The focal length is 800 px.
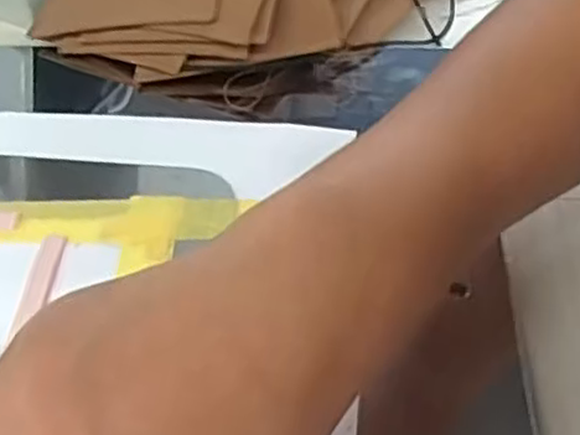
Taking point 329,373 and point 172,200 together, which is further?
point 172,200

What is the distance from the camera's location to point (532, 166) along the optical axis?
10.67 inches

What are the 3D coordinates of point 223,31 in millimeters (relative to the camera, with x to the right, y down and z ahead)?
(-35, -98, 418)

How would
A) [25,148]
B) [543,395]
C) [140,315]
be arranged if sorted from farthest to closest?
[25,148]
[543,395]
[140,315]

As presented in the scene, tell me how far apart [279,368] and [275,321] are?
1.2 cm

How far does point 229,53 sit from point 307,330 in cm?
23.6

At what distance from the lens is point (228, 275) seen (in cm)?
22.2

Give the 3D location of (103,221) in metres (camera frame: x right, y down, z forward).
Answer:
(-0.084, 0.001, 0.370)

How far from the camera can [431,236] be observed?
242 millimetres

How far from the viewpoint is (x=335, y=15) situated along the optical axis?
0.433 meters

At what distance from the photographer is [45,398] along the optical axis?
207 millimetres

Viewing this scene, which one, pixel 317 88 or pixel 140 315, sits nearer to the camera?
pixel 140 315

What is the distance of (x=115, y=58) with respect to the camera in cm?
44.3

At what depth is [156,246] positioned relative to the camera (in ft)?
1.185

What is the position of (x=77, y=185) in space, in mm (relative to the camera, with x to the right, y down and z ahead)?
(-103, -16, 399)

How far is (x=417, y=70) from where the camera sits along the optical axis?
0.428 meters

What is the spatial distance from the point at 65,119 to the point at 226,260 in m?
0.223

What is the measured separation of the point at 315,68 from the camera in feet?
1.420

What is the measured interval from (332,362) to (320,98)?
0.250 metres

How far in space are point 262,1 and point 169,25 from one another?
51mm

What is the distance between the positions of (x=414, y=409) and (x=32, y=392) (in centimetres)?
18.9

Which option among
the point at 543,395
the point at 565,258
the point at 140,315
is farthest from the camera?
the point at 565,258

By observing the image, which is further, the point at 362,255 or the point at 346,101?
the point at 346,101
